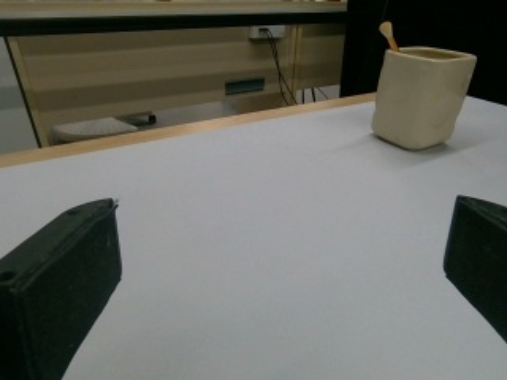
<question>Pushing the cup from its left side in the image, would it travel toward the edge or the middle of the photo?</question>
<answer>The edge.</answer>
<question>To move the cup farther from the middle of the picture, which way would it have to go, right or left?</question>
<answer>Right.</answer>
